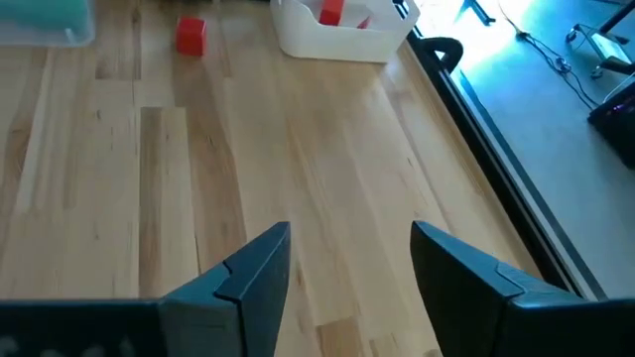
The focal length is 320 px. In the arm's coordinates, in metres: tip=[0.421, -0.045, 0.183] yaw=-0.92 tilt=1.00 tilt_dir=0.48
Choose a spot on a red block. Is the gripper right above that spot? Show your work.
Red block: pixel (190, 29)
Spot straight below the gripper: (277, 333)
Gap right in the picture ≈ -0.136 m
Gap up in the picture ≈ 0.318 m
Picture right, in the arm's axes = (cos(yaw), sin(yaw)) = (cos(-0.92), sin(-0.92)) = (0.606, -0.796)
Picture up, in the arm's axes = (-sin(yaw), cos(yaw)) = (0.796, 0.606)
Move = gap right × picture right + gap up × picture up = -0.136 × (0.606, -0.796) + 0.318 × (0.796, 0.606) = (0.171, 0.301) m
New position = tip + move = (0.421, -0.045) + (0.171, 0.301) = (0.592, 0.256) m
Length of the move = √(0.171² + 0.301²) = 0.346 m
Lined up (within 0.02 m)? 0.346 ≥ 0.02, so no
